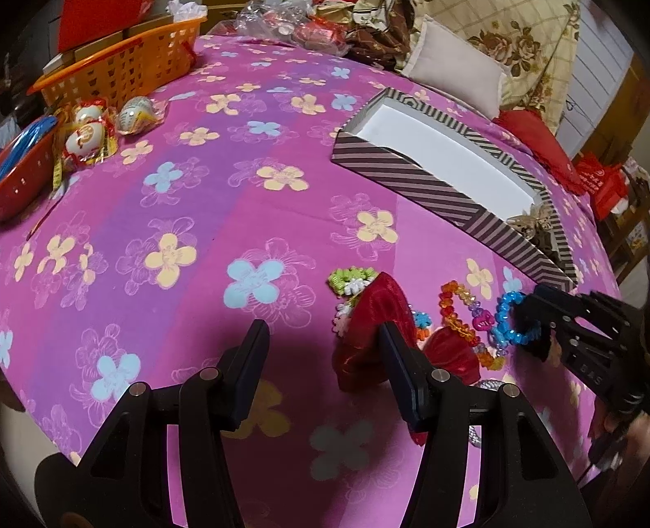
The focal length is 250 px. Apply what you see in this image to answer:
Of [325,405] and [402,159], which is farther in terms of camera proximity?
[402,159]

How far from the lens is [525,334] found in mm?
170

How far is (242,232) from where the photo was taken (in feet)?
0.559

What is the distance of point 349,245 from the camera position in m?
0.184

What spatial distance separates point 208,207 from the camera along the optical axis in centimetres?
17.5

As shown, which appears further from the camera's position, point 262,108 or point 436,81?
point 436,81

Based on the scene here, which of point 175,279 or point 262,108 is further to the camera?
point 262,108

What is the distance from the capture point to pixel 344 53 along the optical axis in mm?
613

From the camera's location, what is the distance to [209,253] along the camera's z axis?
0.513 ft

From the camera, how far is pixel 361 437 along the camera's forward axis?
0.384 ft

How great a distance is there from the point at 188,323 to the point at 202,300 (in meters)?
0.017

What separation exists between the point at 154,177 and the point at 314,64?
463 mm

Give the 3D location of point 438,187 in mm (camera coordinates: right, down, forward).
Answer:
(101, -68, 201)

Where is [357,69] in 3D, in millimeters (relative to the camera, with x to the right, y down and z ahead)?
(78, -462, 469)

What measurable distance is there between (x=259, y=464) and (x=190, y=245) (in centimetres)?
14.3

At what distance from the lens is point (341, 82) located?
1.262 feet

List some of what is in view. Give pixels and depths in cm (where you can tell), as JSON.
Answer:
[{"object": "orange basket", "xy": [121, 68]}, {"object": "blue bead bracelet", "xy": [505, 323]}, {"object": "red bowl", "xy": [19, 187]}, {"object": "striped box", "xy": [408, 171], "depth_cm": 20.3}, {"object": "red satin bow", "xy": [380, 310], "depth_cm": 13.2}, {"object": "green hair clip", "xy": [351, 280], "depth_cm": 16.0}]

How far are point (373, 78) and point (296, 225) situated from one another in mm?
487
